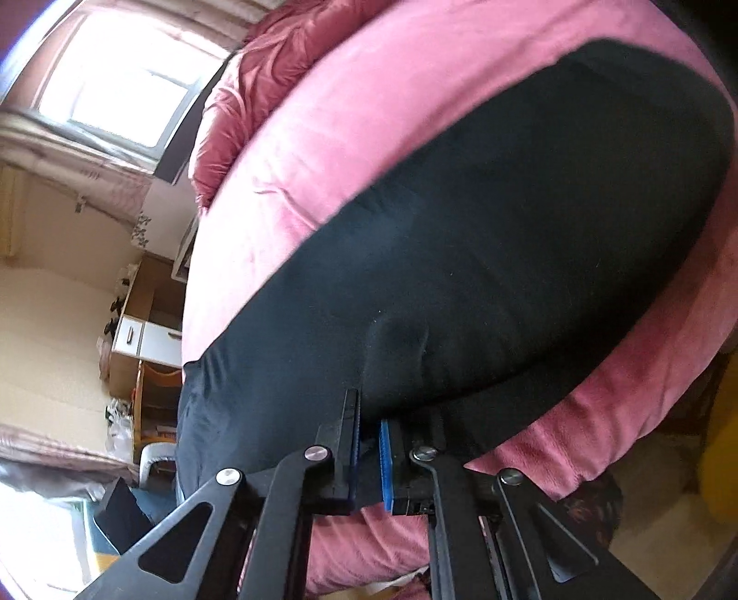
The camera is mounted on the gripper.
1. Would you say pixel [197, 191] or pixel [336, 461] is farther from the camera?
pixel [197, 191]
2. Would you say pixel [464, 399] or pixel [332, 174] is farther from the camera?
pixel [332, 174]
3. Would you say pixel [161, 437] or pixel [239, 213] is farther from the camera?
pixel [161, 437]
4. Depth reading at pixel [137, 315] (inches)?
58.1
5. Distance, pixel [336, 461] to pixel [161, 437] (inches)?
63.1
6. What's the straight distance from pixel [197, 191] over to pixel [239, 213] (inches)?
26.8
